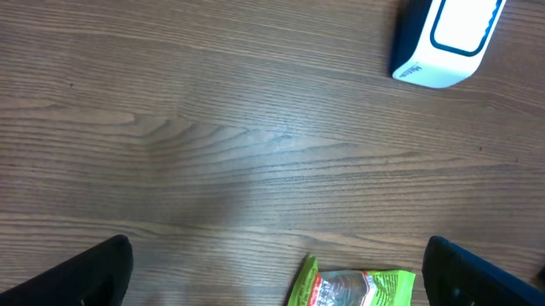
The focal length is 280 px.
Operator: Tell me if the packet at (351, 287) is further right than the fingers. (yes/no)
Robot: yes
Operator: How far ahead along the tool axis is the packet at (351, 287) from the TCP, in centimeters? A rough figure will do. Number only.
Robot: 18
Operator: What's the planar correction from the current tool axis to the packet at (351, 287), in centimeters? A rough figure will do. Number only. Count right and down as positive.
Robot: (10, 25)
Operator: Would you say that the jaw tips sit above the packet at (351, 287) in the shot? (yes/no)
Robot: yes
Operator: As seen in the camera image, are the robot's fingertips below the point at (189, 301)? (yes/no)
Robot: no
